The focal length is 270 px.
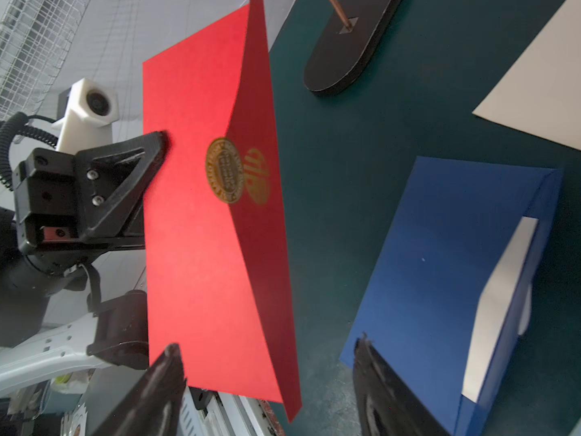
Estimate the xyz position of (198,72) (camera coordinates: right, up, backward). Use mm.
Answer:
(-60, 87, -165)

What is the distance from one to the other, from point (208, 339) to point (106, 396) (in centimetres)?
65.3

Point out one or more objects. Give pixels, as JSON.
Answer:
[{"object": "gold seal", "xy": [224, 175]}]

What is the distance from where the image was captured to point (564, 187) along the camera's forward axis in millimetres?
232

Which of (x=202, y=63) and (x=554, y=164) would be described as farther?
(x=554, y=164)

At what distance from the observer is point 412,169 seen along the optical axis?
1.021ft

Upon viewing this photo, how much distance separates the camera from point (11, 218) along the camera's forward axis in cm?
19.9

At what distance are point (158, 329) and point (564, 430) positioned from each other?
26.1 cm

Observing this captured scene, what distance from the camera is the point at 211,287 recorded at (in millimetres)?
152

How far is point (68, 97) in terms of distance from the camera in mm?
200

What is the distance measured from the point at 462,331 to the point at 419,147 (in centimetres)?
17.5

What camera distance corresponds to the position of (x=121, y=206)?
0.17 metres

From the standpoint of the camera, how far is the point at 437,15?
0.36 metres

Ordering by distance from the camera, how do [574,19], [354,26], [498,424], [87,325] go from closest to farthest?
[498,424] < [574,19] < [87,325] < [354,26]

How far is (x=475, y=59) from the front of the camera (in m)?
0.31

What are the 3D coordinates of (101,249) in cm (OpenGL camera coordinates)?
(-14.2, -2.2, -19.1)

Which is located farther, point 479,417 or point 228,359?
point 479,417

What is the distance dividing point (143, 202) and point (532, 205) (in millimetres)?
300
